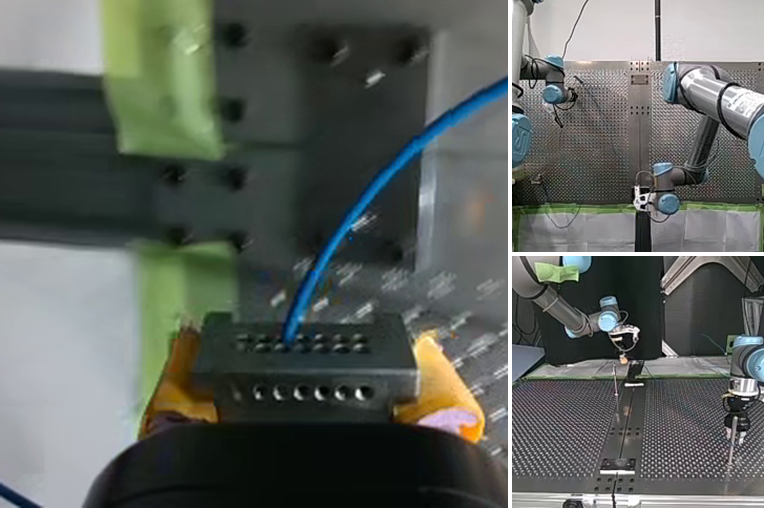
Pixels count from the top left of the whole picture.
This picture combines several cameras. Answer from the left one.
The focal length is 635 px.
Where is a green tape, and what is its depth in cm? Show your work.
Location: (159, 81)
Endpoints: (104, 83), (214, 77)
Apparent size = sqrt((214 - 104)^2 + (83 - 77)^2) = 110 px
Physical size ≈ 5.0 cm
Depth = focal length * physical size / apparent size = 635 * 5.0 / 110 = 28.9 cm
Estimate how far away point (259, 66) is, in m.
0.267
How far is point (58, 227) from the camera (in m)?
0.319
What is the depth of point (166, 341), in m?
0.315
